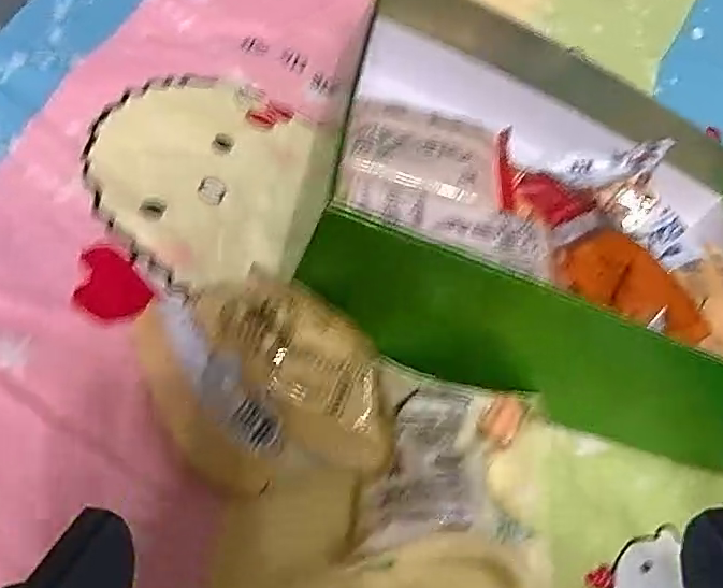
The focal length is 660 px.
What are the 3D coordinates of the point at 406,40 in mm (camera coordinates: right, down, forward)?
(23, -143, 351)

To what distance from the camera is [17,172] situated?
0.223 meters

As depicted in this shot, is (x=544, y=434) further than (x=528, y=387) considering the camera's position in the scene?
Yes

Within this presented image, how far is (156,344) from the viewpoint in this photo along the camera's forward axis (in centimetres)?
19.5

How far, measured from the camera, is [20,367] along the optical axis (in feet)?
0.595

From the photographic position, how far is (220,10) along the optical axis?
1.115ft

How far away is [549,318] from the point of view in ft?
0.696

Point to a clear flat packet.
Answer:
(431,475)

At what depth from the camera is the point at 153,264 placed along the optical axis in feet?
0.740

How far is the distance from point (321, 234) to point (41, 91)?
15.2 centimetres

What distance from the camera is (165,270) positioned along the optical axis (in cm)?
22.8

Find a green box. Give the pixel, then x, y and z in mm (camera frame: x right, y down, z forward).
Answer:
(565, 368), at (75, 27, 233)

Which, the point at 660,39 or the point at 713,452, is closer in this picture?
the point at 713,452

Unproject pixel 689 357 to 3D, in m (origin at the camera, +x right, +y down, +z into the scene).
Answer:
(0.120, 0.023, 0.221)

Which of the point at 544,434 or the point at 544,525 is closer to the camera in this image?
the point at 544,525

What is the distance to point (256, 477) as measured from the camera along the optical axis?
0.195 m

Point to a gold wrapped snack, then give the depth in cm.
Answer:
[297,368], 18.9 cm

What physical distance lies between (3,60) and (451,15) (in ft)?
0.754

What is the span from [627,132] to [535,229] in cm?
15.0

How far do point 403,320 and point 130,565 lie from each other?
0.445 ft
